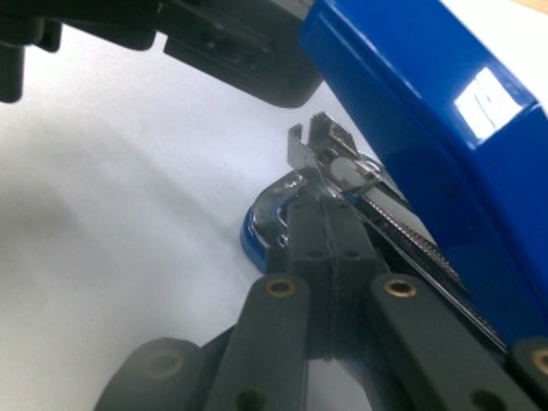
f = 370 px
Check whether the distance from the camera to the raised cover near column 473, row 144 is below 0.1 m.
Yes
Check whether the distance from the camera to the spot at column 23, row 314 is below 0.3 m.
Yes
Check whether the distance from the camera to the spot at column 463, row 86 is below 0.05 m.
No
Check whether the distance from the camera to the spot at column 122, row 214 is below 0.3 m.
Yes
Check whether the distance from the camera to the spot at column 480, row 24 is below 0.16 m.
No
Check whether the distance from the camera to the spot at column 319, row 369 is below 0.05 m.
No
